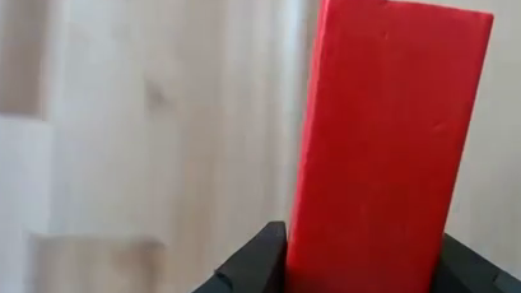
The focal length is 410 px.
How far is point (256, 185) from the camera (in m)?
0.150
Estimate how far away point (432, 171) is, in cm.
7.2
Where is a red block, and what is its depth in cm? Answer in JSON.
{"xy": [399, 54], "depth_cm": 6.8}
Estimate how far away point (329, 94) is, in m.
0.069
